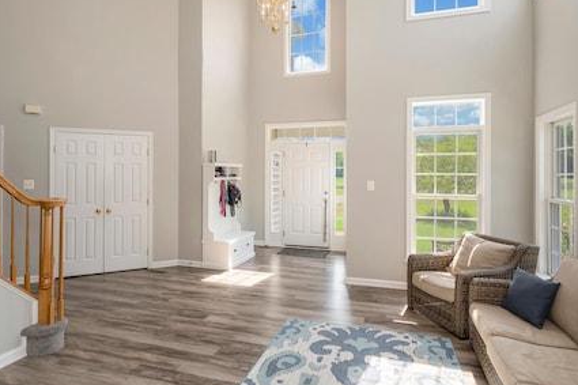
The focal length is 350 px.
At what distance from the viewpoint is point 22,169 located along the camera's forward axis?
4.55m

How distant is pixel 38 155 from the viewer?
464 cm

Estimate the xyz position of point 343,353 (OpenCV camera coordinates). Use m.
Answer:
(0.43, 1.28, 2.83)

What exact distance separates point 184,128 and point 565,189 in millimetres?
4939

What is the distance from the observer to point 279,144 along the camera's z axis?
277 inches

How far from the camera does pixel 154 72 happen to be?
5.37m

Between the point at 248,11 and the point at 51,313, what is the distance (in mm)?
6288

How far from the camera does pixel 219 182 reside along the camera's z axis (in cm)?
577

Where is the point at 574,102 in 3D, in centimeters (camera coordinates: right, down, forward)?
(245, -78, 309)

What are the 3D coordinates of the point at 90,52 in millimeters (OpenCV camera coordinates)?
(-2863, -2017, 4910)

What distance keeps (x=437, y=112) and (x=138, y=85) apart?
4285 mm

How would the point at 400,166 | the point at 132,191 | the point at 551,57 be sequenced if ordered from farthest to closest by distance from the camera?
the point at 132,191
the point at 400,166
the point at 551,57

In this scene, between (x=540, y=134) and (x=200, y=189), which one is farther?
(x=200, y=189)

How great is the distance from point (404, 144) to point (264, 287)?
2.54m

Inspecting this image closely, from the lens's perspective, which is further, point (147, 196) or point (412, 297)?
point (147, 196)

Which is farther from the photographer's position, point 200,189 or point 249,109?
point 249,109

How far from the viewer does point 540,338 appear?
233 cm

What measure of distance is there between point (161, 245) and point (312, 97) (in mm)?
3838

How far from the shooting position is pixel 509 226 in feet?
13.7

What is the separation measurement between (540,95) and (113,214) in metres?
5.65

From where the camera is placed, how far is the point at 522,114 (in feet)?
13.5

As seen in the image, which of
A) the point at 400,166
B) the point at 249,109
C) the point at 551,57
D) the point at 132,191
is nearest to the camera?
the point at 551,57

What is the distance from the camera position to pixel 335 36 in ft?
21.7
